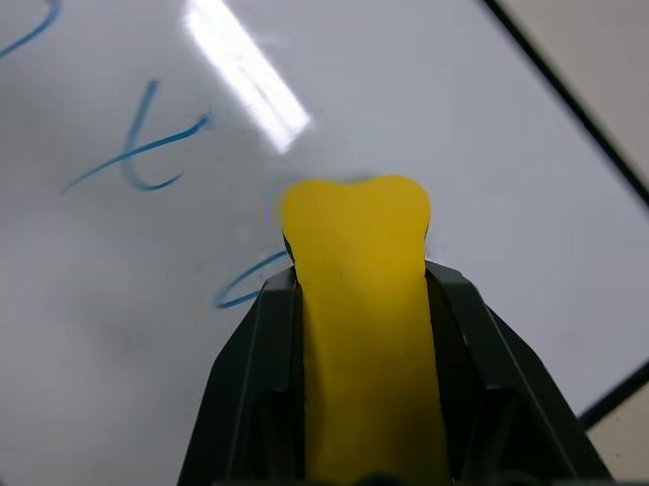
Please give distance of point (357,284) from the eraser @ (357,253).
Around 0.7 cm.

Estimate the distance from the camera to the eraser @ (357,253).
Around 8.8 cm.

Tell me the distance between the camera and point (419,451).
Around 7.3 cm.

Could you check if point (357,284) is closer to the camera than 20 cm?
Yes.

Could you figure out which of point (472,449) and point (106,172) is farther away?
Point (106,172).

